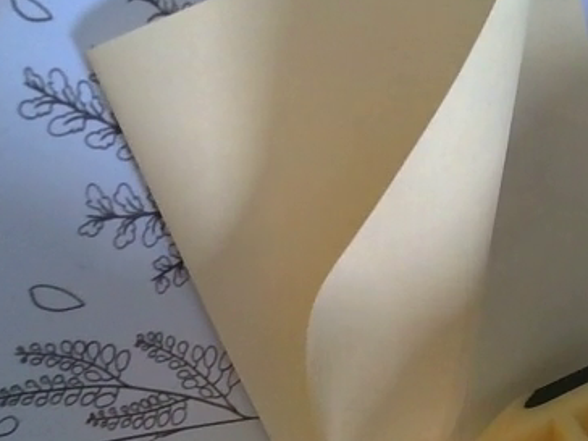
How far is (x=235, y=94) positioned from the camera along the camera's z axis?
3.77 inches

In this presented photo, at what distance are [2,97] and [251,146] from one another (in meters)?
0.034

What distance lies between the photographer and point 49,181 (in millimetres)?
85

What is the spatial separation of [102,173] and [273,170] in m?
0.025

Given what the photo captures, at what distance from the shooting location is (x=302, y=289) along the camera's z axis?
0.330 feet

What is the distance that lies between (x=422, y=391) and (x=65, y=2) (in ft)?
0.270

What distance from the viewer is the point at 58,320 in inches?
3.38

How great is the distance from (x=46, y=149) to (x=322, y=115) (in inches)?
1.63

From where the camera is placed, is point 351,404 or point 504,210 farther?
point 504,210

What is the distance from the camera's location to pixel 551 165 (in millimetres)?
137

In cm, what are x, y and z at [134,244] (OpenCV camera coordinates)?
(-2.3, 0.4, 9.1)

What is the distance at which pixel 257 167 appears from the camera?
0.320 feet

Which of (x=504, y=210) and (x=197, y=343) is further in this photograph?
(x=504, y=210)

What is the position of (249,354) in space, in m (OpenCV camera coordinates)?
(-0.007, 0.021, 0.099)

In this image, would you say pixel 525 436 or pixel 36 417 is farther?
pixel 525 436

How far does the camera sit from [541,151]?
135 millimetres

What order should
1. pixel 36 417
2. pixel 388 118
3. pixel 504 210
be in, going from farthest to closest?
1. pixel 504 210
2. pixel 388 118
3. pixel 36 417

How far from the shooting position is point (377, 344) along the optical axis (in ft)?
0.339

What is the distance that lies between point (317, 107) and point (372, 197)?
0.017m

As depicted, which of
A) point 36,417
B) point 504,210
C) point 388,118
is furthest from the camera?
point 504,210

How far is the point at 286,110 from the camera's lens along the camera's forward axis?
0.325 feet

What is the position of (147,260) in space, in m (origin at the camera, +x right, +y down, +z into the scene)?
(-0.021, 0.006, 0.092)

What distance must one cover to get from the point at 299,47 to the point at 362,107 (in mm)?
14
